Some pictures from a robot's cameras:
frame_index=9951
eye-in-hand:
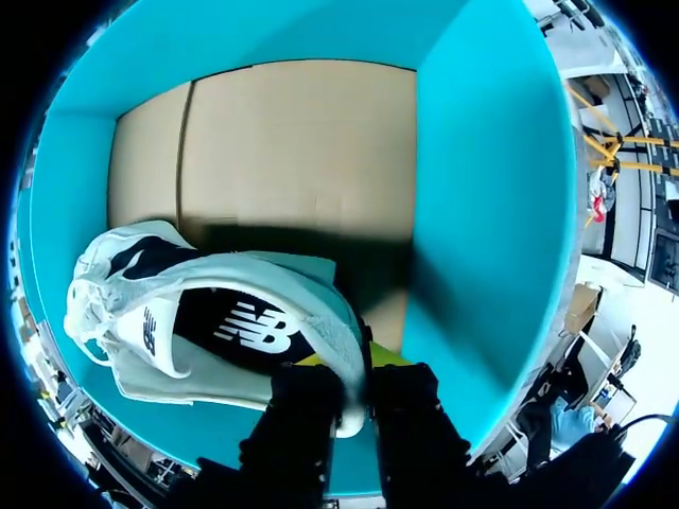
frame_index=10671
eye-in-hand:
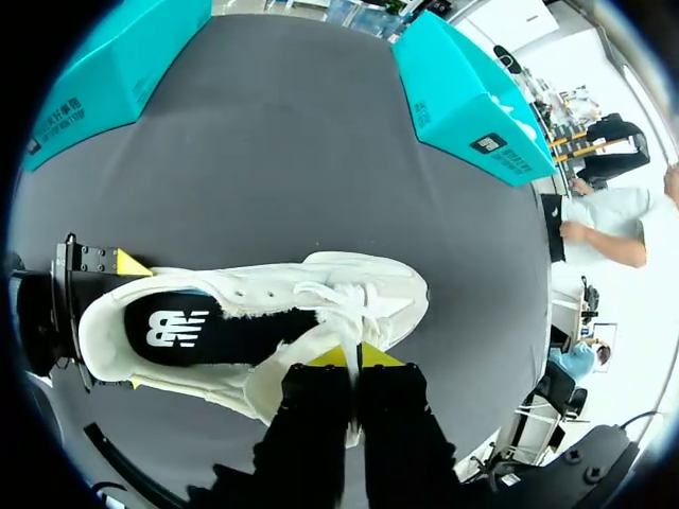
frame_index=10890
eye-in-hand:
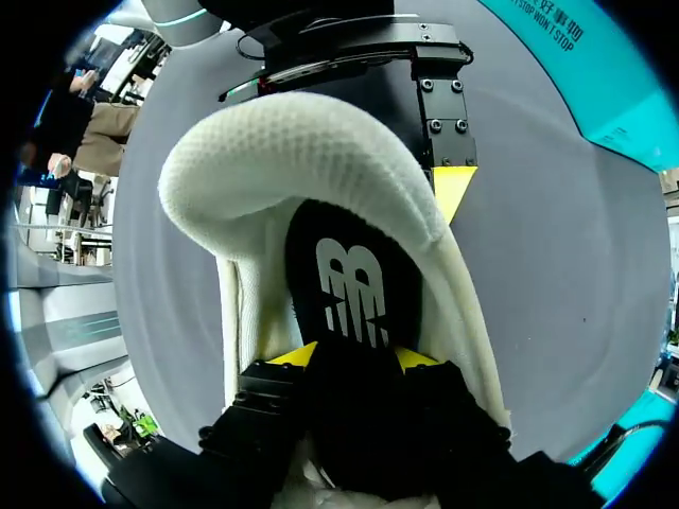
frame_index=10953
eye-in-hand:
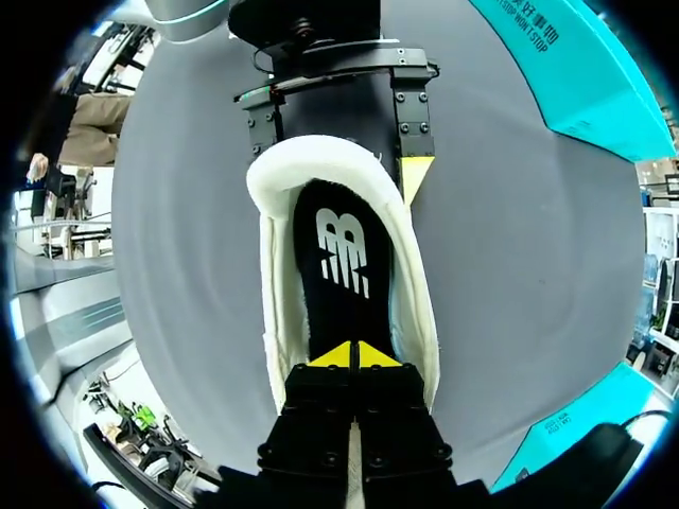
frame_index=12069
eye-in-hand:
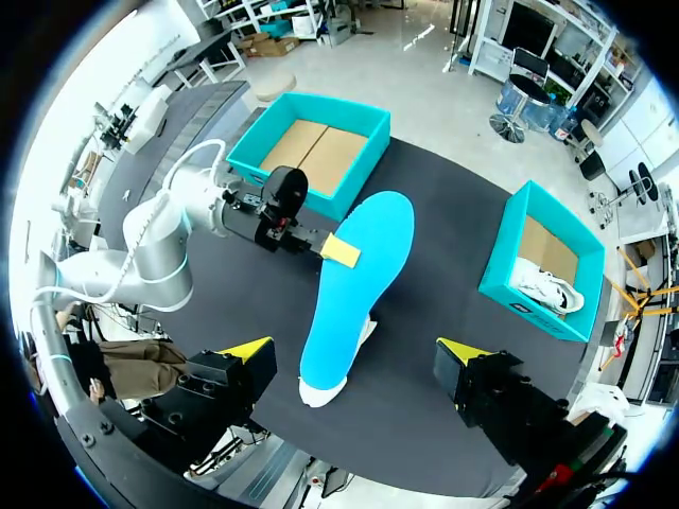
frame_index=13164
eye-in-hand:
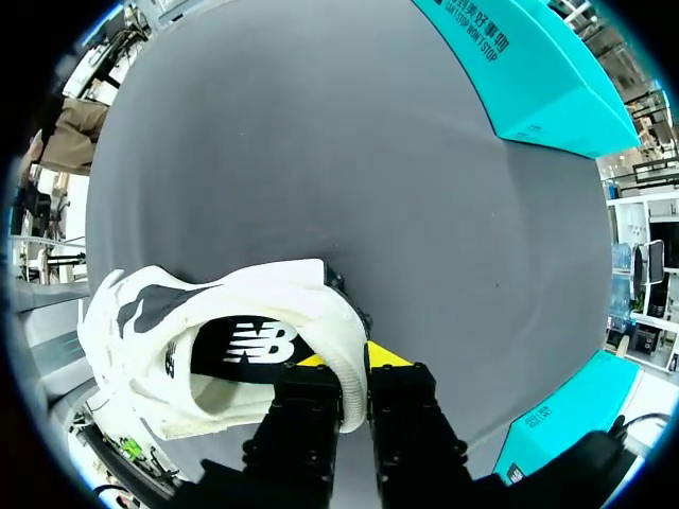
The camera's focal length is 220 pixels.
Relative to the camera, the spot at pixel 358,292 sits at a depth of 7.4 in.
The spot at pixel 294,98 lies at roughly 6.9 in from the camera.
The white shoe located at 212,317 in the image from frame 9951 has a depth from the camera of 4.5 in.
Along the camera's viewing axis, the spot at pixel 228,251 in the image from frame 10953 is 7.3 in out.
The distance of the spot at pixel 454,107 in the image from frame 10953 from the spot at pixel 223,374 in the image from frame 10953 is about 14.7 in.
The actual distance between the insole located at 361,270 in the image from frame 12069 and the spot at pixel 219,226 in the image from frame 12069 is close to 8.1 in.
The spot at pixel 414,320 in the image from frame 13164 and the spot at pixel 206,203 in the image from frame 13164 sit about 8.9 in from each other.
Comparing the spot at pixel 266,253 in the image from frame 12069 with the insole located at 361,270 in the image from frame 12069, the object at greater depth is the spot at pixel 266,253 in the image from frame 12069.
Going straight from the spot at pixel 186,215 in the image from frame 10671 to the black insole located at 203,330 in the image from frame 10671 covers 4.3 in.
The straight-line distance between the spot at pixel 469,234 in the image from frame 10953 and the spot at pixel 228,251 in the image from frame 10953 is 8.4 in.
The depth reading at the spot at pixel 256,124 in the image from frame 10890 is 1.8 in.
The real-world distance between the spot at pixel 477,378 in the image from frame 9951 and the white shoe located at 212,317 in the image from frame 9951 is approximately 6.0 in.
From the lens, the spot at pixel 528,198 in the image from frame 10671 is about 20.2 in away.
